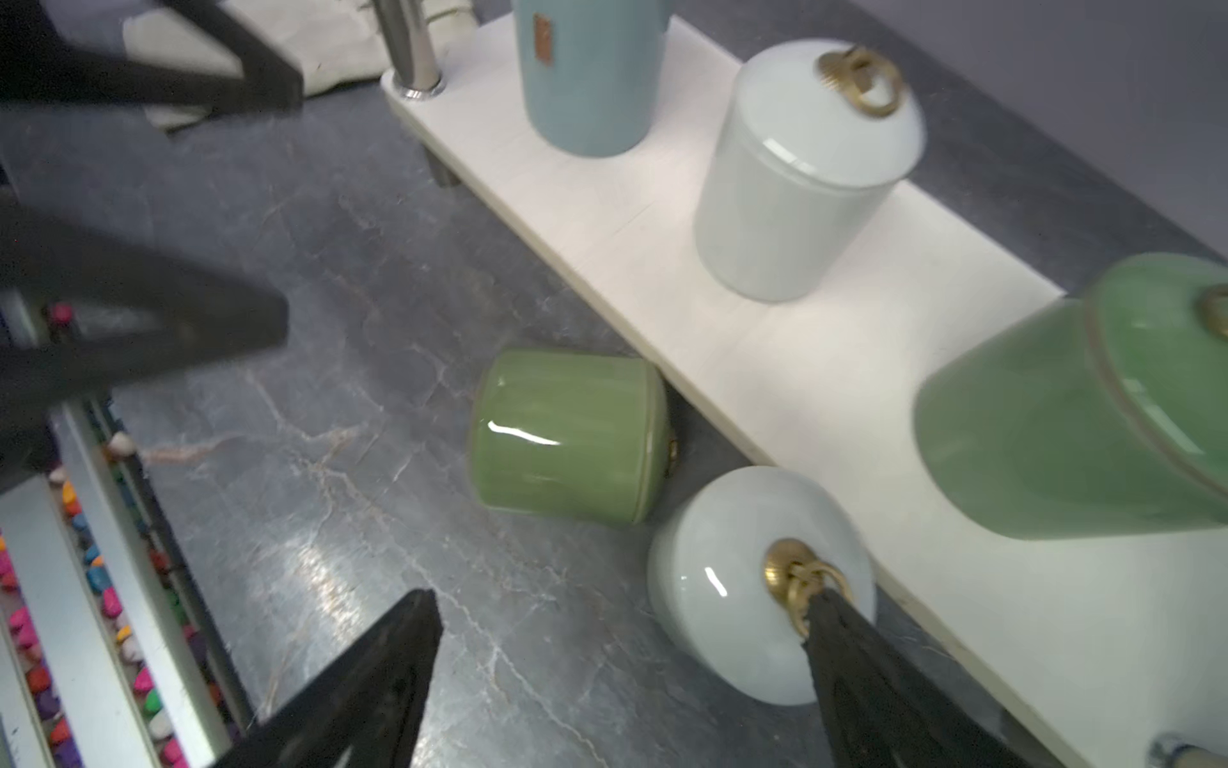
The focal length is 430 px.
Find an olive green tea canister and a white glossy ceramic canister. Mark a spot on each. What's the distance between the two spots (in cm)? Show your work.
Olive green tea canister: pixel (569, 433), depth ~ 16.9 cm
White glossy ceramic canister: pixel (820, 142), depth ~ 15.3 cm
Difference in the image plane ~ 13.4 cm
Depth difference = 16.9 - 15.3 = 1.6 cm
Total distance = sqrt(difference in the image plane**2 + depth difference**2) = sqrt(13.4**2 + 1.6**2) = 13.5 cm
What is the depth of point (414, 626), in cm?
8.8
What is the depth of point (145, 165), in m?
0.294
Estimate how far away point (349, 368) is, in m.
0.254
